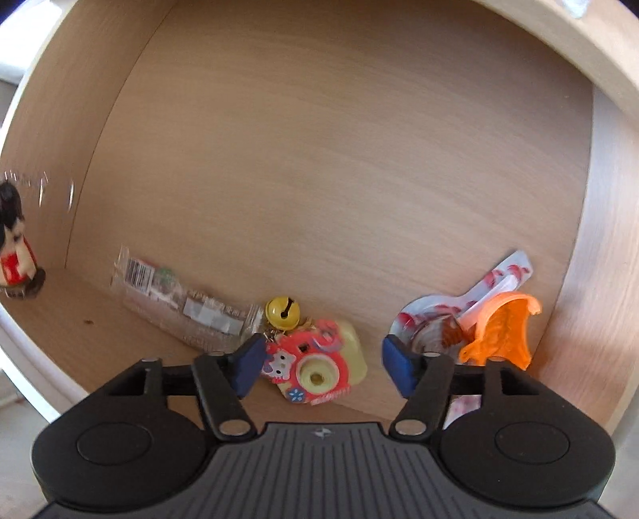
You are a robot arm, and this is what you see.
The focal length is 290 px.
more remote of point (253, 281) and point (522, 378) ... Point (253, 281).
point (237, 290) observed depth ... 7.8 inches.
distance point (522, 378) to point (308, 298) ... 5.5 inches.
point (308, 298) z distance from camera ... 7.6 inches.
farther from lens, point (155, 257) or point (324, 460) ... Point (155, 257).
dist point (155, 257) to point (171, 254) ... 0.7 inches.
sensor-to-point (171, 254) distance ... 8.0 inches.
